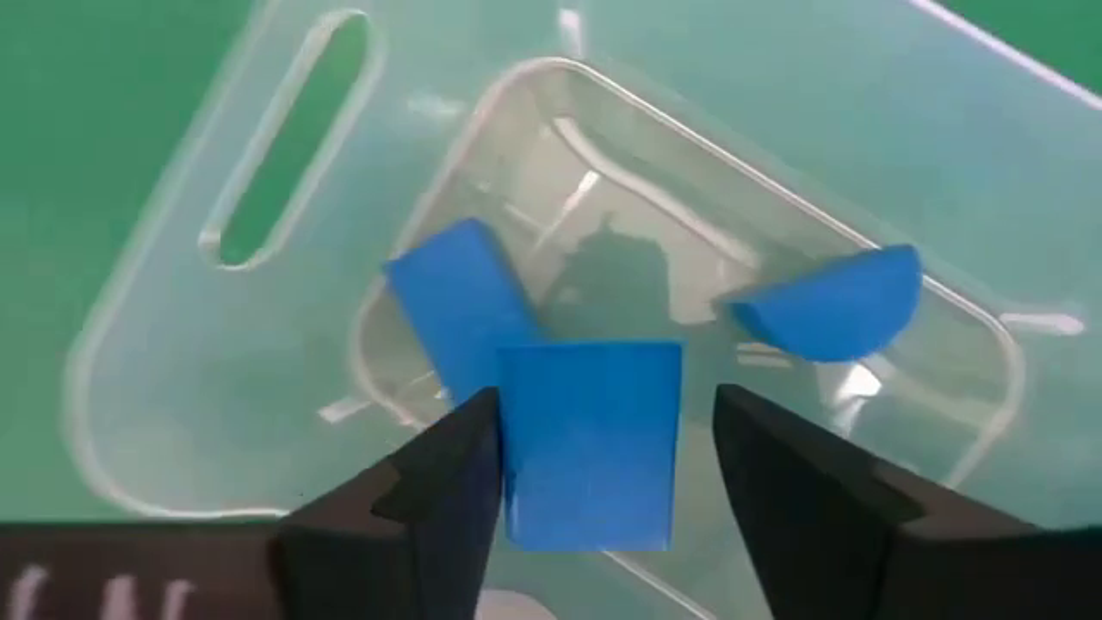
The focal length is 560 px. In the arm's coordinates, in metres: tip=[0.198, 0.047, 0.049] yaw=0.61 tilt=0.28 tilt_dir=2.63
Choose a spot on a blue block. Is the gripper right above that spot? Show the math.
Blue block: pixel (589, 443)
Going straight down, the gripper lands at: (607, 408)
Gap right in the picture: about -0.003 m
Gap up in the picture: about -0.005 m
Picture right, in the arm's axes = (cos(yaw), sin(yaw)) = (cos(0.61), sin(0.61)) = (0.820, 0.573)
Picture up, in the arm's axes = (-sin(yaw), cos(yaw)) = (-0.573, 0.820)
Move = gap right * picture right + gap up * picture up = -0.003 * (0.820, 0.573) + (-0.005) * (-0.573, 0.820) = (0.000, -0.006) m
Target = tip + move = (0.198, 0.047) + (0.000, -0.006) = (0.198, 0.041) m
Distance to move = sqrt(0.000^2 + (-0.006)^2) = 0.006 m
Lined up (within 0.02 m)? 0.006 < 0.02, so yes
